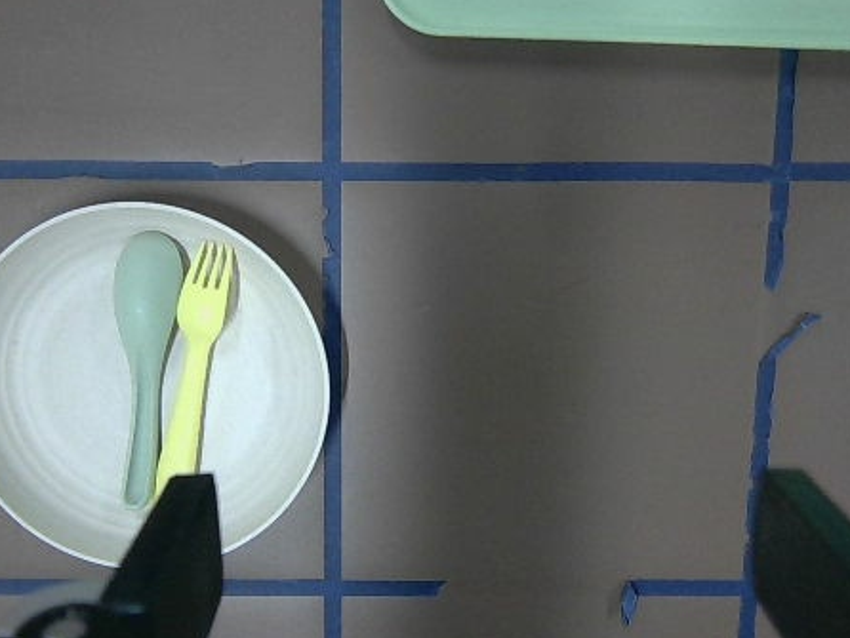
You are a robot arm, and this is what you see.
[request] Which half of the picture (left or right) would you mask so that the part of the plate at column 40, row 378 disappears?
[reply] left
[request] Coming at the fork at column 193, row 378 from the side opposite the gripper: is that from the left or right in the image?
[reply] left
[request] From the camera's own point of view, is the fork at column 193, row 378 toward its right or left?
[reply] left
